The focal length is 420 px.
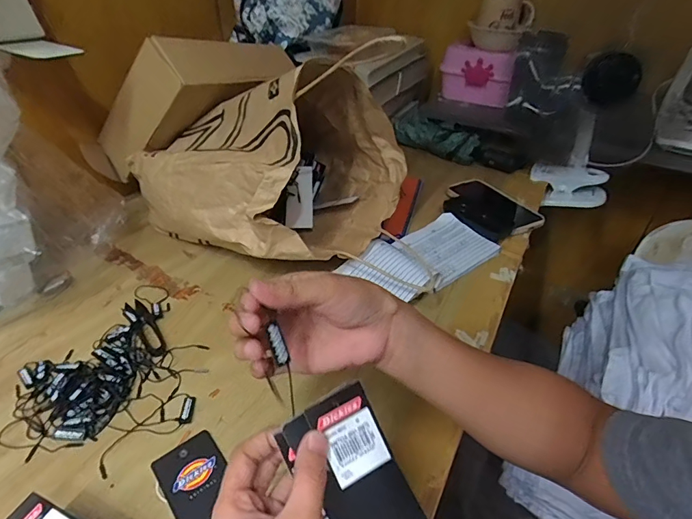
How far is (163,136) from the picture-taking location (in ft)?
1.91

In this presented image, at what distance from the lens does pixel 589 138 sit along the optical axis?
2.384 ft

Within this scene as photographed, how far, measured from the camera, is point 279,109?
45.1 centimetres

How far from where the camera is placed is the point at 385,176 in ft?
1.95

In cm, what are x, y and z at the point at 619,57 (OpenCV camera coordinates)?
(38.9, -28.7, 59.4)

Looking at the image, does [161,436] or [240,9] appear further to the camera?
[240,9]

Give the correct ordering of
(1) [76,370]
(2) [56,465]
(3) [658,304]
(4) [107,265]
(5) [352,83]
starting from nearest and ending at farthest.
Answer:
(2) [56,465]
(1) [76,370]
(5) [352,83]
(4) [107,265]
(3) [658,304]

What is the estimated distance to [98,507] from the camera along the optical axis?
319 mm

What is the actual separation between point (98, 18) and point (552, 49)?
76.8cm

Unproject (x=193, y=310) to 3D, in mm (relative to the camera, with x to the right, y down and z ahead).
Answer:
(-179, 60, 488)

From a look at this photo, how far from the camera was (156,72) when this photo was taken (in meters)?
0.53

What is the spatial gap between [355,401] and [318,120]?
0.43m

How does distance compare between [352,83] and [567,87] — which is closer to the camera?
[352,83]

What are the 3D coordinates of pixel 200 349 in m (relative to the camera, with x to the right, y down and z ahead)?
(-0.154, 0.095, 0.442)

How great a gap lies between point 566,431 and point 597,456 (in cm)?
2.8

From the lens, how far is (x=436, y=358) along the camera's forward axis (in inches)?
11.33

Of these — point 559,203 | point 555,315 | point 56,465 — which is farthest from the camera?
point 555,315

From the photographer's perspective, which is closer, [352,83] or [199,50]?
[352,83]

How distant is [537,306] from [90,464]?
1.18m

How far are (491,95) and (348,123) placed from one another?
474 mm

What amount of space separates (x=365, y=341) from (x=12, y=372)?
1.223 feet

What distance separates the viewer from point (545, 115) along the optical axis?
2.250 ft

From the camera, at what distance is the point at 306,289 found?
25.7 cm
